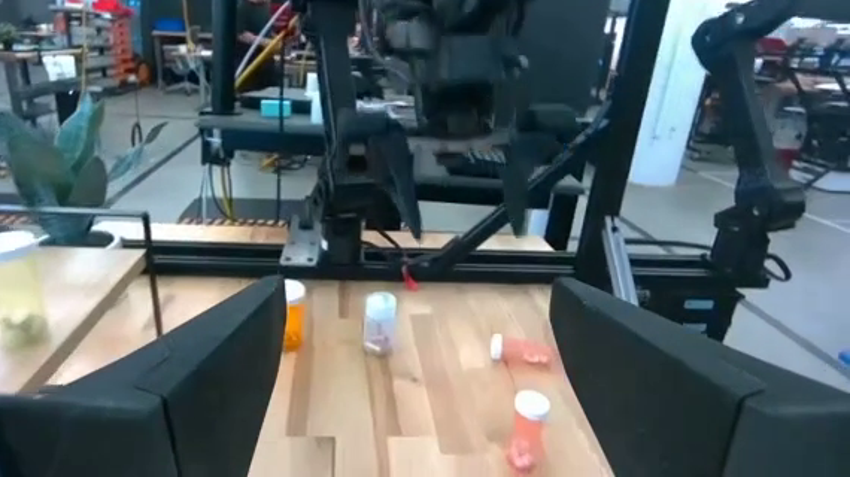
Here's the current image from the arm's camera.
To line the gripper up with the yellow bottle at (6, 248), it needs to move 0.203 m to the left.
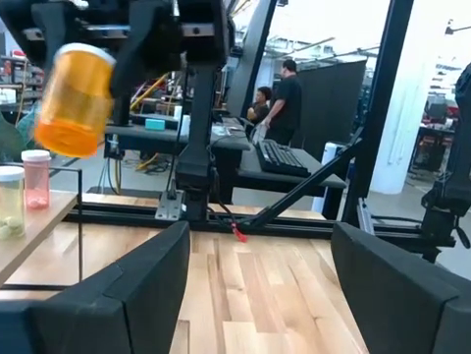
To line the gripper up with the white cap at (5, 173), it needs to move 0.208 m to the left.
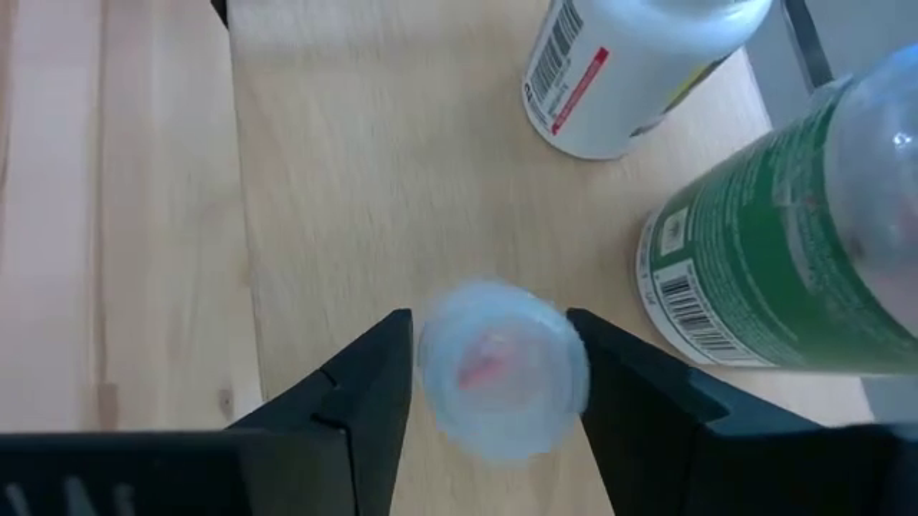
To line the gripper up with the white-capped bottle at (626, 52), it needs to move 0.031 m to the right.
